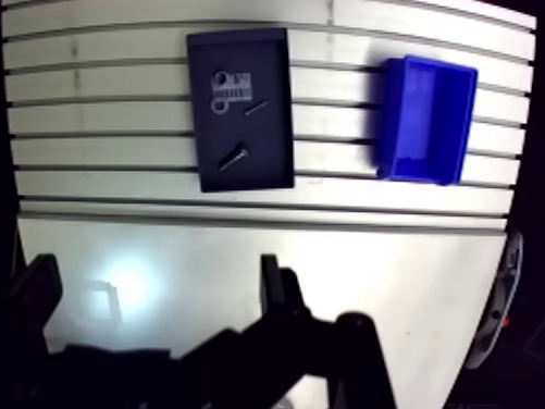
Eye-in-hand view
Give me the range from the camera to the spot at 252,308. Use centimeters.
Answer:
64.1 cm
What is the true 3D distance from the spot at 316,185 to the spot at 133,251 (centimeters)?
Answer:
28.7 cm
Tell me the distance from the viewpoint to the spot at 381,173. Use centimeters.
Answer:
54.7 cm
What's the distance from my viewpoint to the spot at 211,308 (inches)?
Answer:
25.0 in
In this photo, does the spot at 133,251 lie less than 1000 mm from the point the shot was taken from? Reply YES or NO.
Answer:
YES
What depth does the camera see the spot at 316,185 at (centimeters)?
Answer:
58.6 cm
